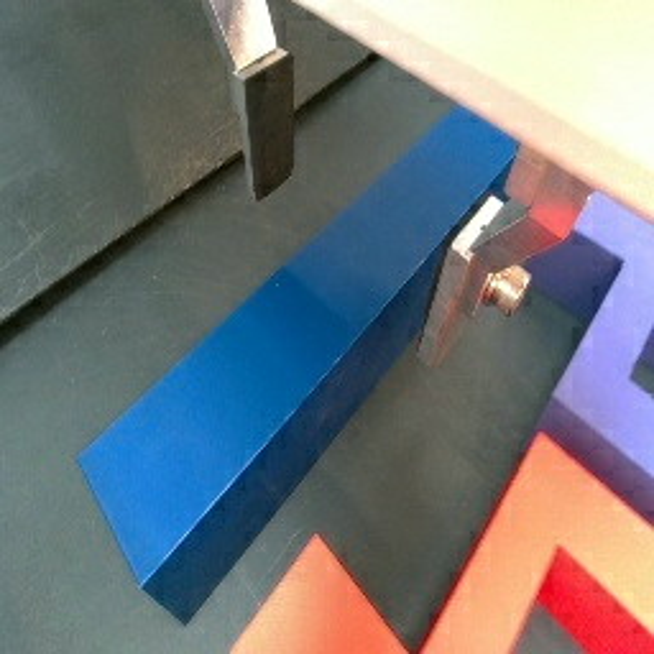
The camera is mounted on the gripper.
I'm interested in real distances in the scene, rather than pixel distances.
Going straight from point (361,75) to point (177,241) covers 16.8 cm.
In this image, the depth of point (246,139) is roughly 16.6 cm.
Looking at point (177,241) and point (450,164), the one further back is point (177,241).
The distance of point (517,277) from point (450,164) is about 6.6 cm.
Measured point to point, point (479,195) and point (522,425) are 7.1 cm apart.
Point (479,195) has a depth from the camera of 16.4 cm.
